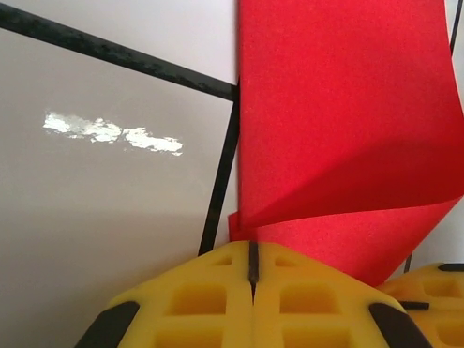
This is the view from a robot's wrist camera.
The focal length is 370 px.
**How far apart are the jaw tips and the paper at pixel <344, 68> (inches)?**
2.4

